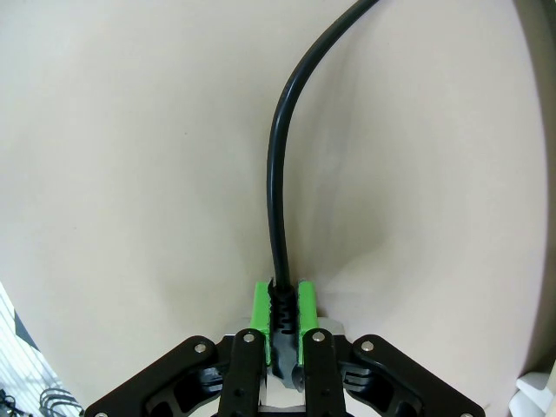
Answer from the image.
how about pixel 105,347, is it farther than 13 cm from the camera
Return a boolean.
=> true
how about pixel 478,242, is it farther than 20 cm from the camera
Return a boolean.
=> false
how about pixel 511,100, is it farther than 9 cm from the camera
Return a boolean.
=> true
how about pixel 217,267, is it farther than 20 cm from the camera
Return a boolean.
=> false
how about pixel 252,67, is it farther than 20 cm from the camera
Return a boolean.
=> false
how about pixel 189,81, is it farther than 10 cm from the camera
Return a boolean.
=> true
